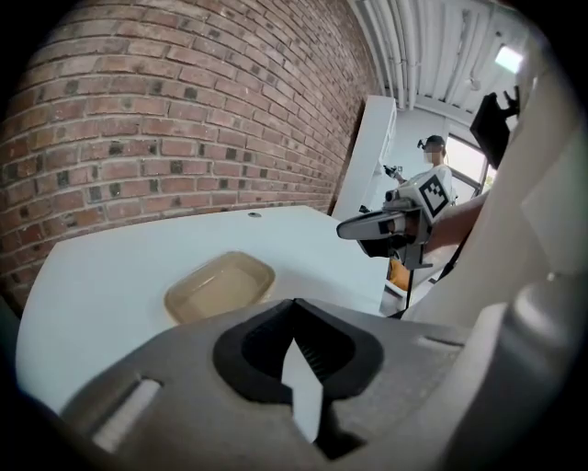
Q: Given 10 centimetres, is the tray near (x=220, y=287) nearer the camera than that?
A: no
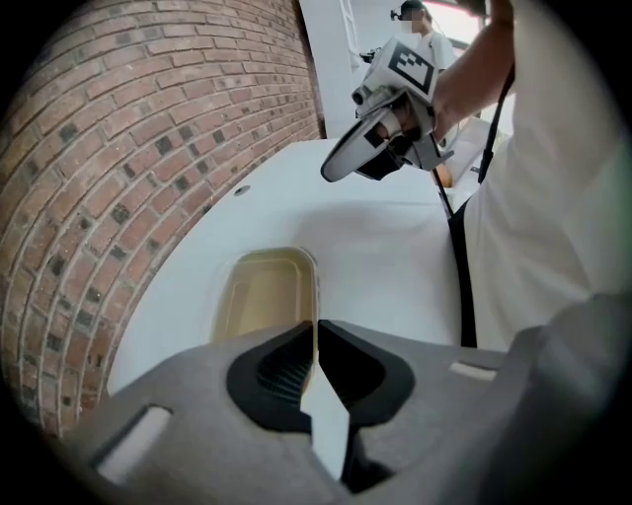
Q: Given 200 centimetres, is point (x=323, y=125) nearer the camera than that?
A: yes
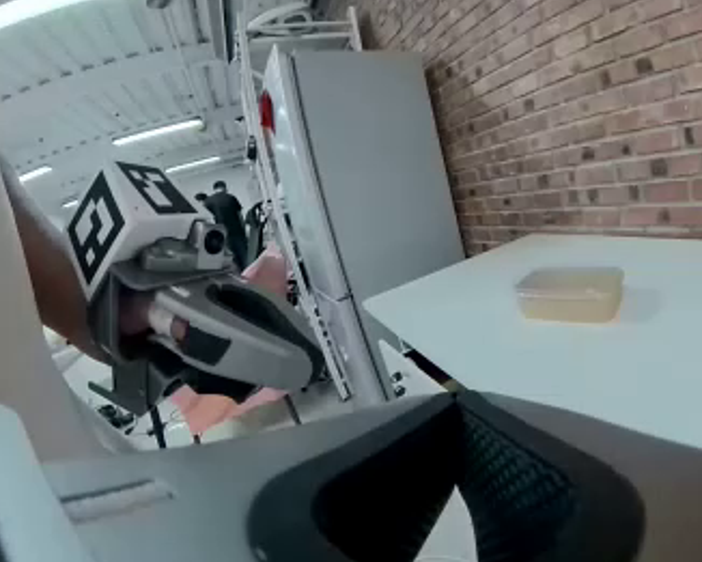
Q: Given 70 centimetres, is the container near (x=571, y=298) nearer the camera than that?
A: yes
